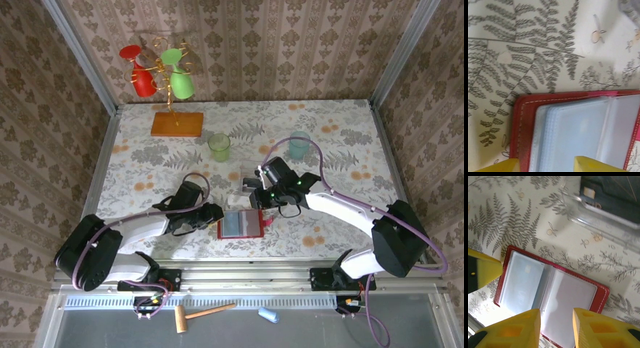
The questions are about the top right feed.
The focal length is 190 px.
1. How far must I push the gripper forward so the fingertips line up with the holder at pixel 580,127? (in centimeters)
2.8
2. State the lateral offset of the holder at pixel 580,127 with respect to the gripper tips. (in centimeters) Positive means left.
-2.1
